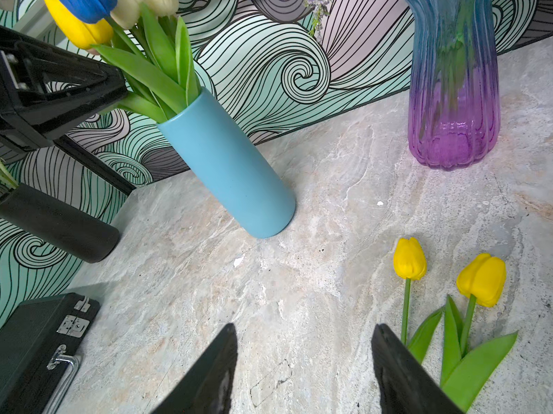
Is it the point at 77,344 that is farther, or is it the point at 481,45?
the point at 77,344

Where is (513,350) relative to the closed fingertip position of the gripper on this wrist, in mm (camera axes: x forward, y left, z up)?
(90, -199, -70)

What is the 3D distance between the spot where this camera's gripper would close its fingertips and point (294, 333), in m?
0.222

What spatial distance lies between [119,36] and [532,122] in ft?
1.626

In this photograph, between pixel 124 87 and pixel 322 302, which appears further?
pixel 322 302

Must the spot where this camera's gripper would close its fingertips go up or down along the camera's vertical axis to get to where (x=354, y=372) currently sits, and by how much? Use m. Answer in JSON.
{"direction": "down", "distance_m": 0.112}

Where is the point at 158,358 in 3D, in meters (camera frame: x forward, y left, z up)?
(0.383, 0.180, -0.219)

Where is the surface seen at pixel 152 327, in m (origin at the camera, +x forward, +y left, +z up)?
(0.429, 0.210, -0.194)

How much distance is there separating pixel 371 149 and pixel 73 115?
39.8cm

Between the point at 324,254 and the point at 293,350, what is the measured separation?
0.122 meters

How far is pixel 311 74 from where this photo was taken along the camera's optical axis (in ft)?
1.663

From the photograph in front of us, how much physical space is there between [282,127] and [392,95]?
274 millimetres

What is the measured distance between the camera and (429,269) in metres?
0.254

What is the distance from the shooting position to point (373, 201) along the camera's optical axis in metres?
0.343

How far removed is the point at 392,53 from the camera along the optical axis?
0.448 metres

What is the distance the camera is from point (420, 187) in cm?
31.6

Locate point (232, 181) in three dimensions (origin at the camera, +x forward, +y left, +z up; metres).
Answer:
(0.324, 0.057, 0.033)

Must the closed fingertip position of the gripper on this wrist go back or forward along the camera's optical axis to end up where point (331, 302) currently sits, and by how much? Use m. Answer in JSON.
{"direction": "forward", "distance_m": 0.196}

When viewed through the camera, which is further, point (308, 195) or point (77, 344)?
point (77, 344)

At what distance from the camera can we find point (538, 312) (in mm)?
188

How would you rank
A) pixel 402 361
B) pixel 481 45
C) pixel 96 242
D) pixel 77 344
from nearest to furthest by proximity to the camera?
pixel 402 361 → pixel 481 45 → pixel 77 344 → pixel 96 242

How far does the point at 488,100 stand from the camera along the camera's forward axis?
23.9cm

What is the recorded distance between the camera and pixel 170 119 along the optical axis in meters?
0.281

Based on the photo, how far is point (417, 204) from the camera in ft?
1.000

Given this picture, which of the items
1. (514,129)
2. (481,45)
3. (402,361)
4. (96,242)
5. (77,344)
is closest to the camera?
(402,361)

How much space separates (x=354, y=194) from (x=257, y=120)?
0.356 meters

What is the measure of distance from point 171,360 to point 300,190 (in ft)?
1.064
